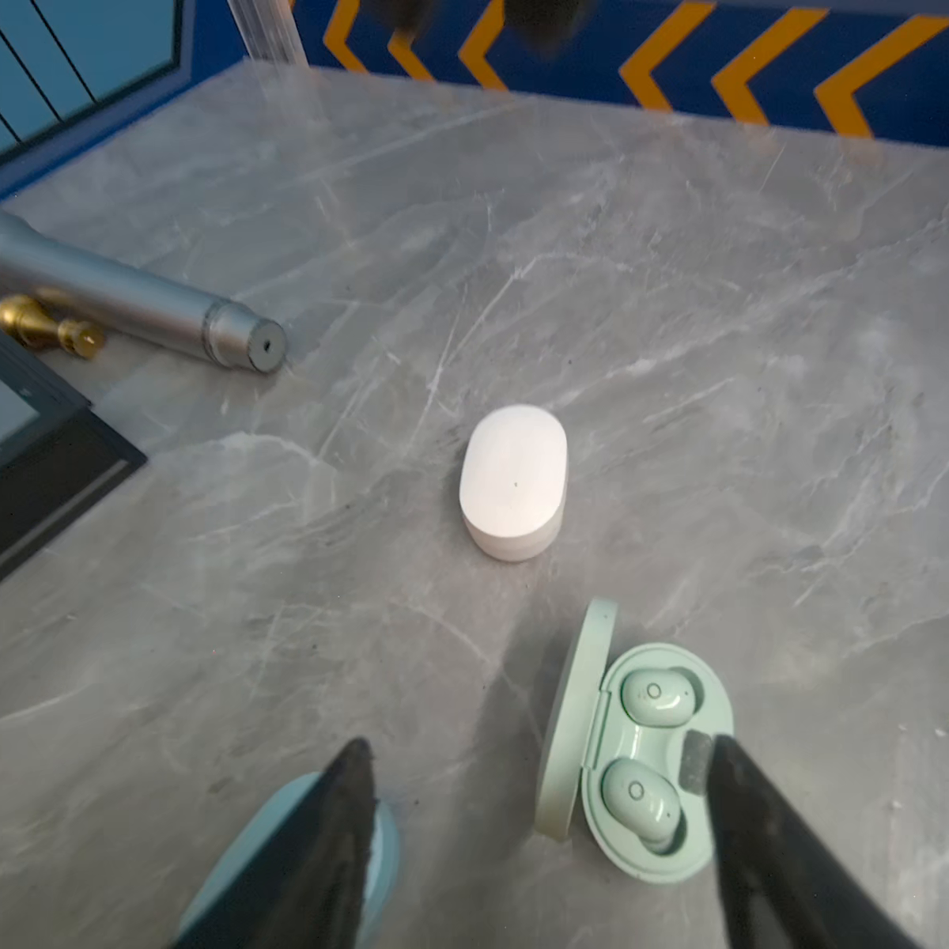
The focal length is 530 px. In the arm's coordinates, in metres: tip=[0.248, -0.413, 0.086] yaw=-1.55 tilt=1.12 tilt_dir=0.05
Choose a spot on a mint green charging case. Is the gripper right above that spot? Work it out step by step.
Mint green charging case: at (629, 855)
Going straight down, the gripper lands at: (543, 804)
Offset right in the picture: about 0.022 m
Offset up in the picture: about -0.008 m
Picture right, in the arm's axes = (cos(yaw), sin(yaw)) = (cos(-1.55), sin(-1.55)) = (0.021, -1.000)
Picture up, in the arm's axes = (-sin(yaw), cos(yaw)) = (1.000, 0.021)
Move = offset right * picture right + offset up * picture up = 0.022 * (0.021, -1.000) + (-0.008) * (1.000, 0.021) = (-0.008, -0.022) m
Target = tip + move = (0.248, -0.413) + (-0.008, -0.022) = (0.240, -0.435) m
Length of the move = sqrt((-0.008)^2 + (-0.022)^2) = 0.023 m
Lined up (within 0.02 m)? 0.023 >= 0.02, so no
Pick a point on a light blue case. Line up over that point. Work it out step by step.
Light blue case: at (387, 855)
Going straight down, the gripper lands at: (543, 804)
Offset right in the picture: about -0.045 m
Offset up in the picture: about -0.008 m
Picture right, in the arm's axes = (cos(yaw), sin(yaw)) = (cos(-1.55), sin(-1.55)) = (0.021, -1.000)
Picture up, in the arm's axes = (-sin(yaw), cos(yaw)) = (1.000, 0.021)
Move = offset right * picture right + offset up * picture up = -0.045 * (0.021, -1.000) + (-0.008) * (1.000, 0.021) = (-0.009, 0.045) m
Target = tip + move = (0.248, -0.413) + (-0.009, 0.045) = (0.239, -0.368) m
Length of the move = sqrt((-0.009)^2 + 0.045^2) = 0.046 m
Already lined up (within 0.02 m)? 0.046 >= 0.02, so no
